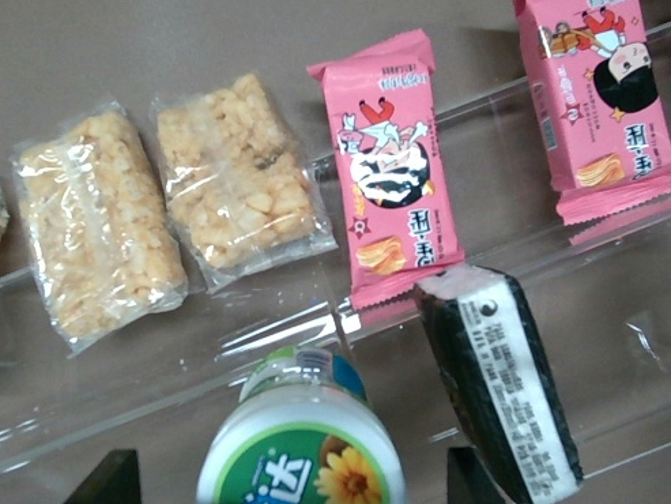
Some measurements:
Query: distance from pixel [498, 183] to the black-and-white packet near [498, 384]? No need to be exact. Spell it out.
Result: Seven inches
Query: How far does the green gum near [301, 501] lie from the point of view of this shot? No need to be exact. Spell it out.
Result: Five inches
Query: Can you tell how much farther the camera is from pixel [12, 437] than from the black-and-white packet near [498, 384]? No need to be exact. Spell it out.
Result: Five inches
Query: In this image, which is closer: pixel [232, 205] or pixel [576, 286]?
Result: Pixel [232, 205]
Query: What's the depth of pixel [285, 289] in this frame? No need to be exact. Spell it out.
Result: Twelve inches
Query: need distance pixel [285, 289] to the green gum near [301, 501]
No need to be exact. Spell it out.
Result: Seven inches
